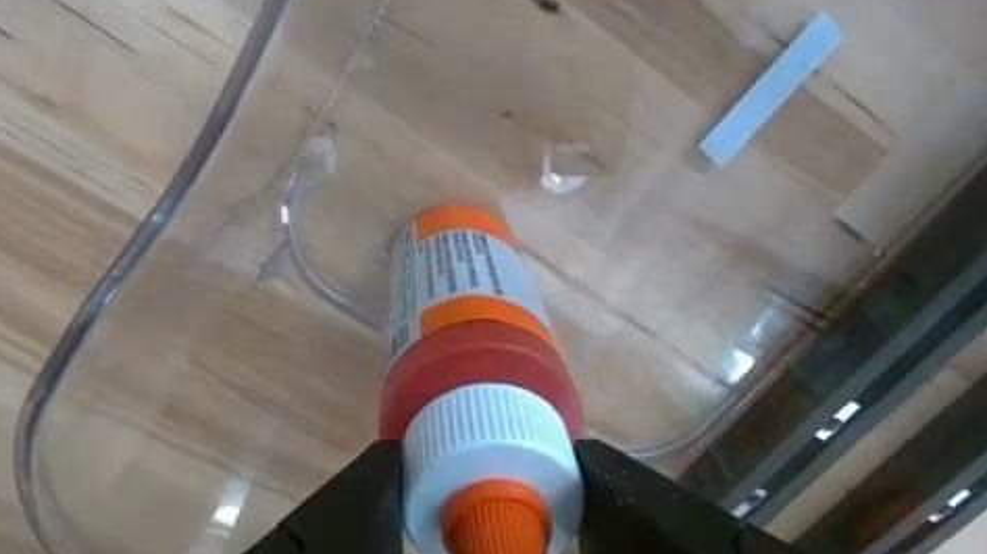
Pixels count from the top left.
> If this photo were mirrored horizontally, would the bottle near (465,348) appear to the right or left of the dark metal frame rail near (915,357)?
Right.
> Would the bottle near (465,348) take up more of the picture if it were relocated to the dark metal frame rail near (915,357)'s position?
No.
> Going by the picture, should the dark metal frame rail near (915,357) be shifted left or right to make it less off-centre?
Left.
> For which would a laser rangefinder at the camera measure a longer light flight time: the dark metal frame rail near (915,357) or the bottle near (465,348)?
The dark metal frame rail.
